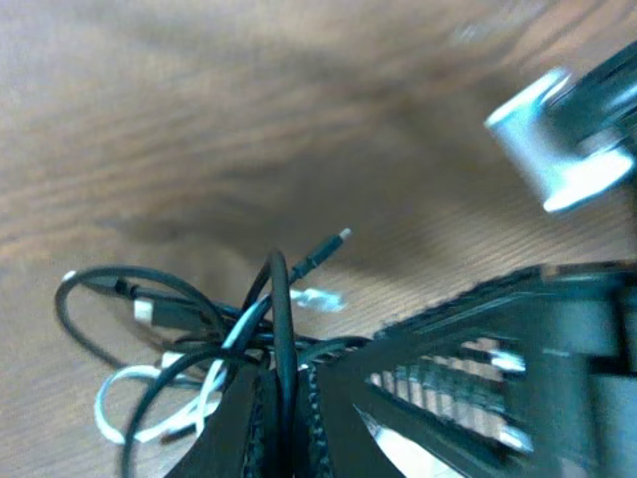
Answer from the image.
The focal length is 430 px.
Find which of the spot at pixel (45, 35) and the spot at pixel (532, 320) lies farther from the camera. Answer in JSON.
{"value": "spot at pixel (45, 35)"}
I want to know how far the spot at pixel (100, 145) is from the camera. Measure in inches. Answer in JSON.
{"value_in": 11.7}
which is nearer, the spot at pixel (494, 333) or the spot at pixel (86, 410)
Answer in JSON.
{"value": "spot at pixel (494, 333)"}
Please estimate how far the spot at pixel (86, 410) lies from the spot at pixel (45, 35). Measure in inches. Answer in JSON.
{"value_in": 10.9}
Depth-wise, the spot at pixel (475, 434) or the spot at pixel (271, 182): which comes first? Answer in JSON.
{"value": "spot at pixel (475, 434)"}
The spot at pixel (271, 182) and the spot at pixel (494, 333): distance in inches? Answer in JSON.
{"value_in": 8.5}
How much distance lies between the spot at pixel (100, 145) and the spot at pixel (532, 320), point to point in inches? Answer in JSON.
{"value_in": 11.6}
